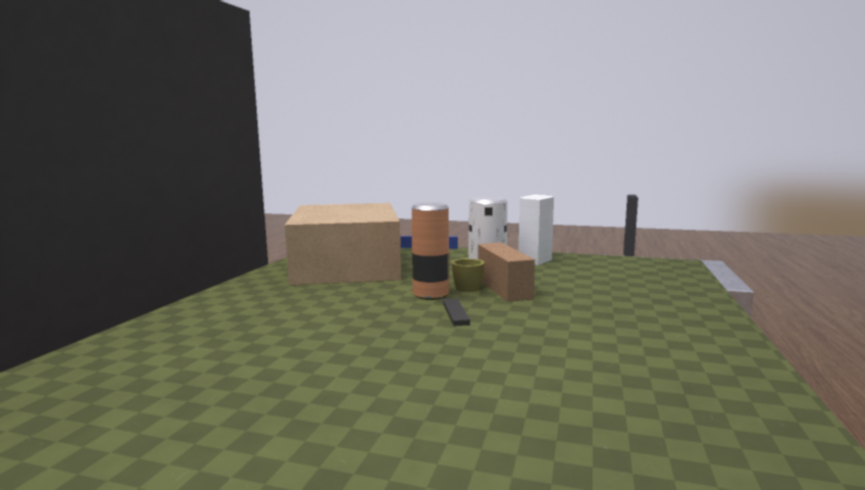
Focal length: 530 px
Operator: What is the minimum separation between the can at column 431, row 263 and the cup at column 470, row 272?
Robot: 1.4 cm
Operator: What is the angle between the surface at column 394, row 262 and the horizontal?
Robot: 90 deg
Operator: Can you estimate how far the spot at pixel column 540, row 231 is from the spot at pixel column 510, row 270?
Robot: 22.5 cm
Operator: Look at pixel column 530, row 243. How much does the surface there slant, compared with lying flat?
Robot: 90 deg
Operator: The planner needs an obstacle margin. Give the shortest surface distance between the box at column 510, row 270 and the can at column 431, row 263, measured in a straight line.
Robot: 6.8 cm
